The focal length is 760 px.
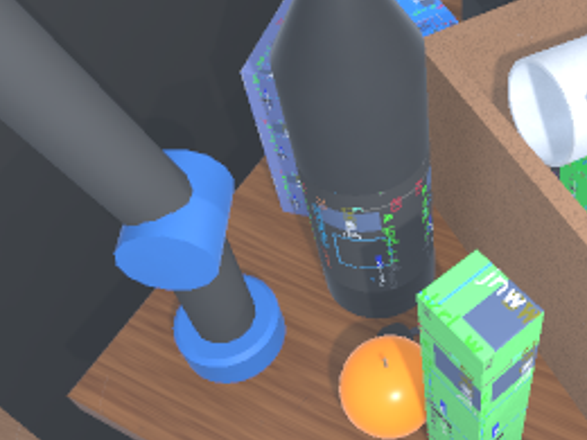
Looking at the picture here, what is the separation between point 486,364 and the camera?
1.095 ft

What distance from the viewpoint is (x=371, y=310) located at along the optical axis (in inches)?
22.65

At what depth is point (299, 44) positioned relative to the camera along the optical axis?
0.397 meters

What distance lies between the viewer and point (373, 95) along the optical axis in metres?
0.398

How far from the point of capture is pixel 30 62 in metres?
0.366

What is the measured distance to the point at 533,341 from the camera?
357mm

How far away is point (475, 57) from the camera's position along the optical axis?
0.529 metres

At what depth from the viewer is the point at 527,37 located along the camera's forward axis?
21.06 inches
